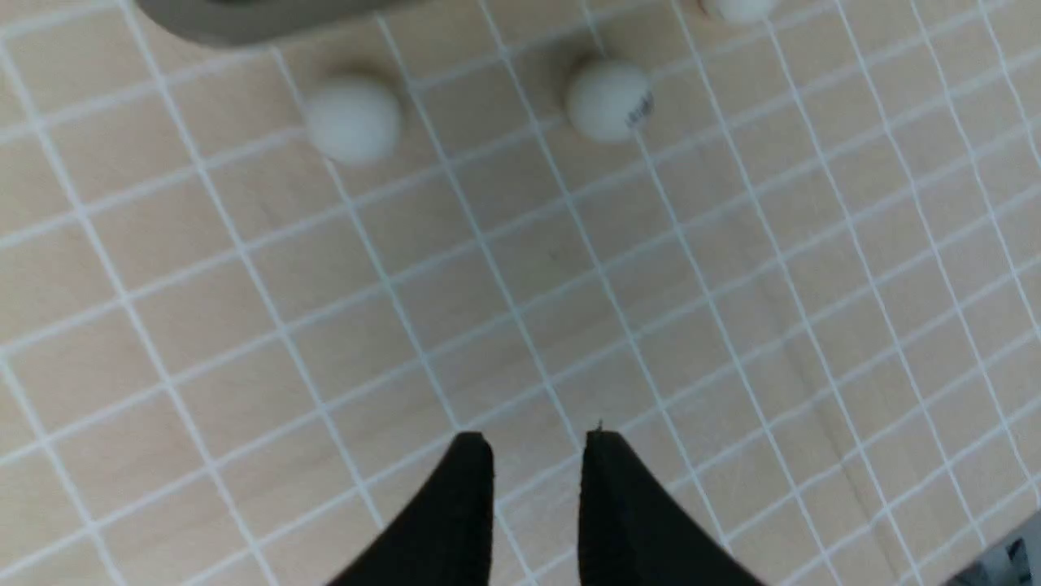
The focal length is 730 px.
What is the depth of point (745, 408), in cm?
38.2
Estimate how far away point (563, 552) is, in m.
0.35
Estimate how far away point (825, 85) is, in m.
0.40
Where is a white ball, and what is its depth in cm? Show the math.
Position in the image: (352, 111)
Endpoints: (306, 128), (402, 112)
Size in pixels = sqrt((402 - 306)**2 + (128 - 112)**2) = 97 px
Physical size ~ 3.9 cm
Distance from the camera = focal length * physical size / size in pixels = 730 * 3.9 / 97 = 29.4 cm
